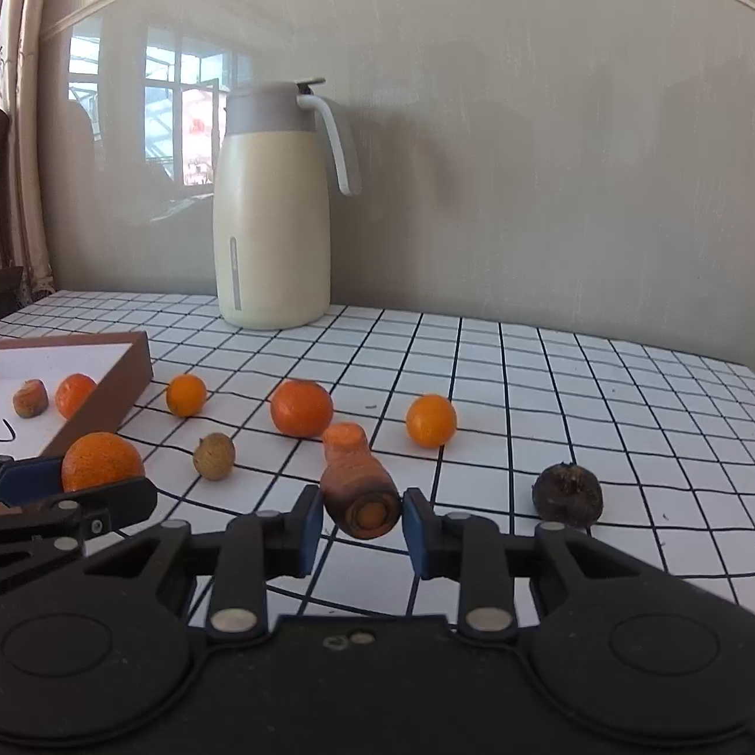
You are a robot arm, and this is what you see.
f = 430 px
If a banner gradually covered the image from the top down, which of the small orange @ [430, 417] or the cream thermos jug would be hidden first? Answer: the cream thermos jug
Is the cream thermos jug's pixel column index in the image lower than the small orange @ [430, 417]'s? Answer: yes
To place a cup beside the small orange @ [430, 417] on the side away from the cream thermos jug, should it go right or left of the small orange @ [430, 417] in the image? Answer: right
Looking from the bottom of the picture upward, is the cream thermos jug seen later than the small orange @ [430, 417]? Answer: yes
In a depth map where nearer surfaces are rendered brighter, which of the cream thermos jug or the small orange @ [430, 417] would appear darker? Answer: the cream thermos jug
